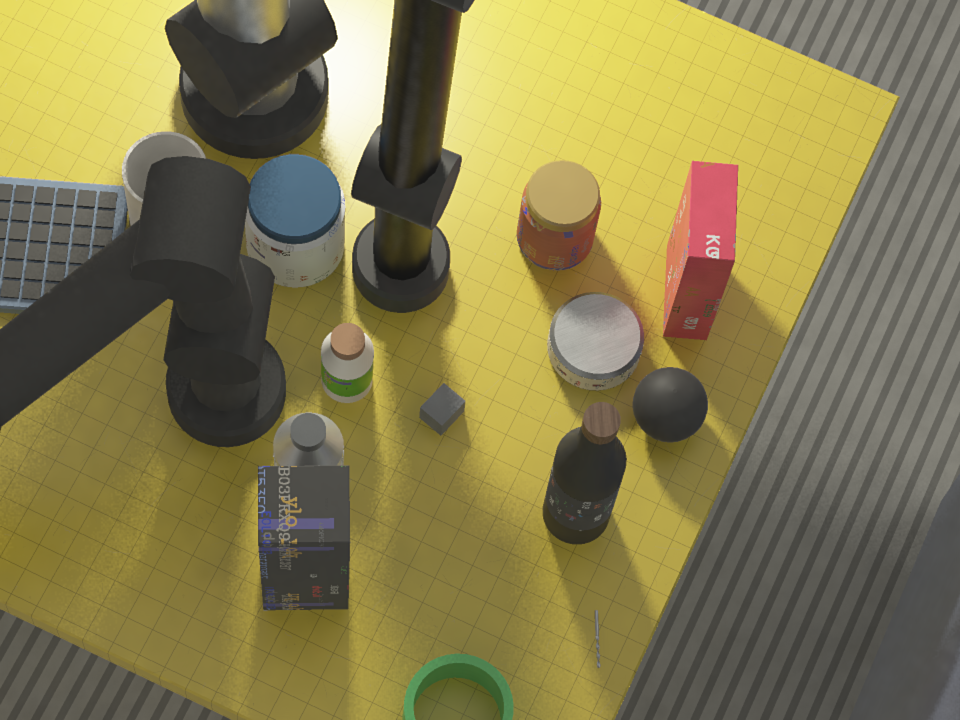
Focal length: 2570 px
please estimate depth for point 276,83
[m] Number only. 2.28
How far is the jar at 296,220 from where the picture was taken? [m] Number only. 2.25
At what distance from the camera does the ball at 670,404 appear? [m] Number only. 2.24
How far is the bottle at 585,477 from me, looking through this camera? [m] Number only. 2.12
